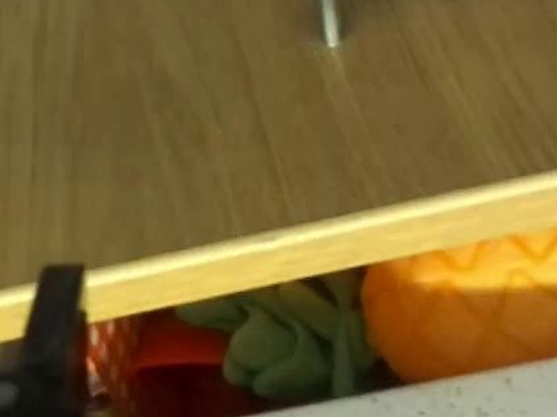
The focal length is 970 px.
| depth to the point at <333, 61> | 28.7cm |
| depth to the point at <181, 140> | 27.2cm |
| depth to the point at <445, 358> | 32.1cm |
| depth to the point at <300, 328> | 34.0cm |
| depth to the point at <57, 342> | 12.7cm |
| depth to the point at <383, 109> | 27.0cm |
